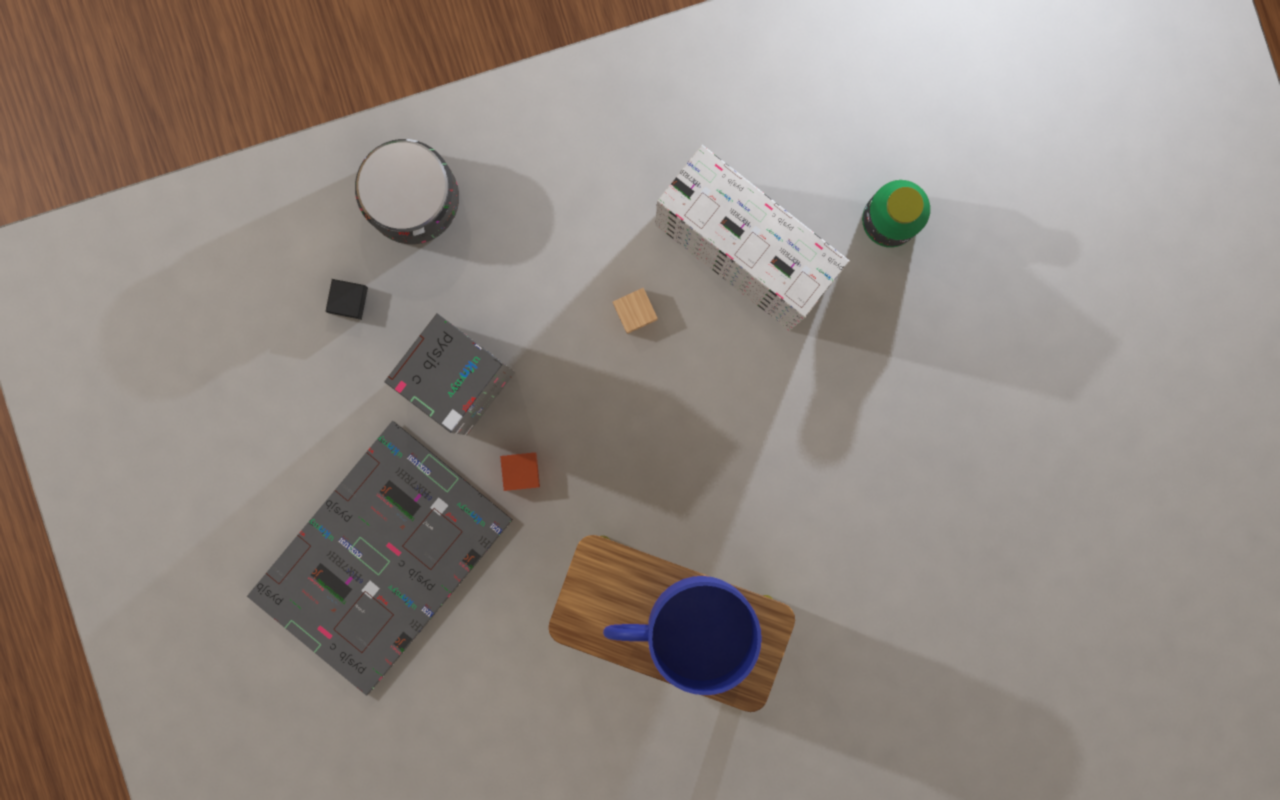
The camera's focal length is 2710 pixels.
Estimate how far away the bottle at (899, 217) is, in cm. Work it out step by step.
True size ≈ 5.0 cm
Opposite edges: (875, 193), (916, 234)
Size in the image = √((916 − 875)² + (234 − 193)²) = 58 px
Distance from the camera = focal length × true size / size in the image = 2710 × 5.0 / 58 = 233.6 cm
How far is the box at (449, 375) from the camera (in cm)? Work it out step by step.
True size ≈ 7.1 cm
Opposite edges: (422, 411), (475, 342)
Size in the image = √((475 − 422)² + (411 − 342)²) = 87 px
Distance from the camera = focal length × true size / size in the image = 2710 × 7.1 / 87 = 221.2 cm
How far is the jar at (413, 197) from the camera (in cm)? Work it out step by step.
True size ≈ 9.8 cm
Opposite edges: (369, 153), (445, 229)
Size in the image = √((445 − 369)² + (229 − 153)²) = 107 px
Distance from the camera = focal length × true size / size in the image = 2710 × 9.8 / 107 = 248.2 cm
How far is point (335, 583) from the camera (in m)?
2.414
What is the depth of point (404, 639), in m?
2.413
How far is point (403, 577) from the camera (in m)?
2.414
